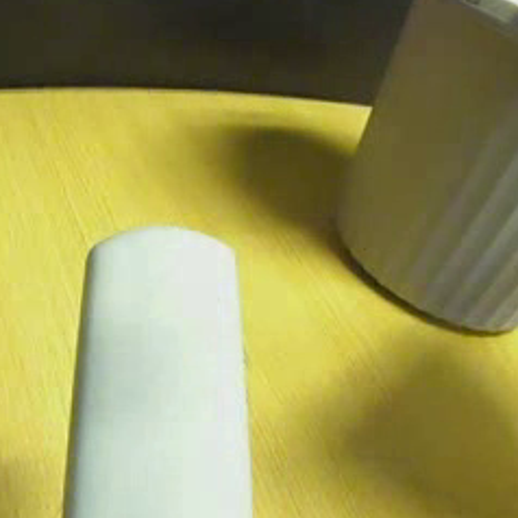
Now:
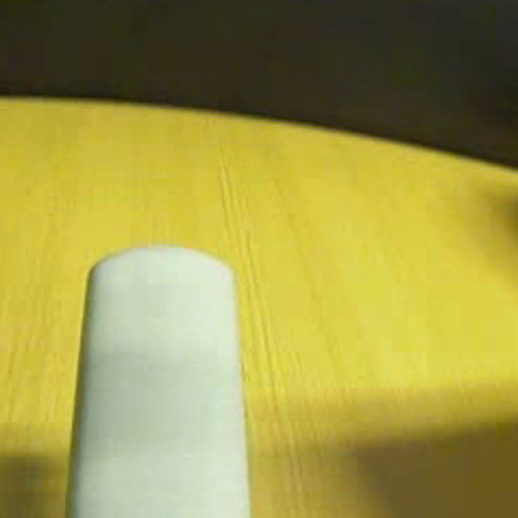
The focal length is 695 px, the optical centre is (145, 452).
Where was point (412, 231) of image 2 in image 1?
[92, 185]
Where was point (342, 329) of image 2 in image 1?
[4, 329]
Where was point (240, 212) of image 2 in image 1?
out of view
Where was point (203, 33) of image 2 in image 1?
out of view
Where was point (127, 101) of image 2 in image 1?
out of view
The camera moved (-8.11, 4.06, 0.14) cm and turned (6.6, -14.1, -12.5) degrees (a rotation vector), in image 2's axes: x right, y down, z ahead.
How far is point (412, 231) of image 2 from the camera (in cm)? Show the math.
In image 1: (92, 185)
Lens distortion: too large to triangulate
Depth by eye ≈ 45.8 cm
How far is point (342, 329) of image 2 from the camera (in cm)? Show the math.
In image 1: (4, 329)
Lens distortion: too large to triangulate
Depth by eye ≈ 36.8 cm
